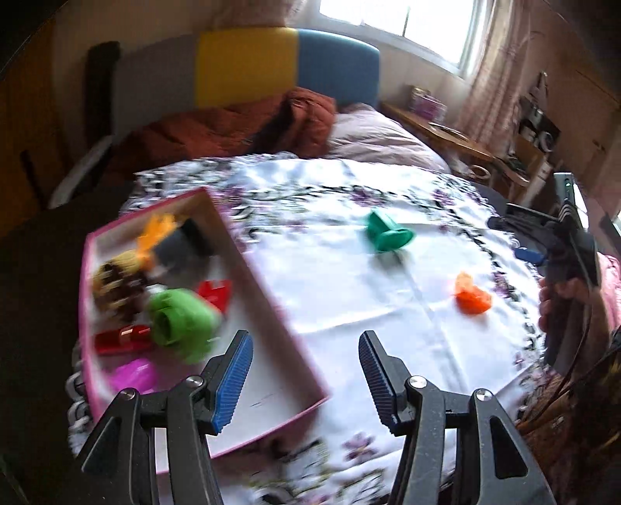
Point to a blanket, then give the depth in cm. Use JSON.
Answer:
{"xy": [241, 128], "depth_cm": 57.6}

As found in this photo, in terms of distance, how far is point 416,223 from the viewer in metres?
0.369

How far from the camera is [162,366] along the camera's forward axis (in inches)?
6.96

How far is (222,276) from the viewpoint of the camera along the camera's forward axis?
245 millimetres

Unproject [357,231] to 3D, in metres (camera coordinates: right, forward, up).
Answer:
(0.073, 0.327, 0.056)

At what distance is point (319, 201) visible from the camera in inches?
14.08

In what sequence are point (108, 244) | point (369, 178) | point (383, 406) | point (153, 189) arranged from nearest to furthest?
1. point (383, 406)
2. point (108, 244)
3. point (153, 189)
4. point (369, 178)

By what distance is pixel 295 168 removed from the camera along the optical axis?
0.417 metres

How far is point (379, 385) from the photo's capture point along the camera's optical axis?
0.267 feet

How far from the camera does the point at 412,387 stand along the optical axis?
2.77 inches

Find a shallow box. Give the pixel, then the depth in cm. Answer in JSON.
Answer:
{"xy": [272, 311], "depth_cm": 20.4}

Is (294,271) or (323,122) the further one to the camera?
(323,122)

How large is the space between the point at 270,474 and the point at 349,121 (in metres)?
0.853

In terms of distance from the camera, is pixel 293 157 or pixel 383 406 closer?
pixel 383 406

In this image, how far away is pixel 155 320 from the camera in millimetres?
161

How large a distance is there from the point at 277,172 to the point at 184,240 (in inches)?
9.63

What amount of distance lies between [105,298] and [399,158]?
0.700 meters

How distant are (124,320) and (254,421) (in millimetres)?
169

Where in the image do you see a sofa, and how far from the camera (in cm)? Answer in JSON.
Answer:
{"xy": [248, 74], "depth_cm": 63.6}

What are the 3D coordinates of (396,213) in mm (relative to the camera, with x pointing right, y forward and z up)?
(153, 375, 98)
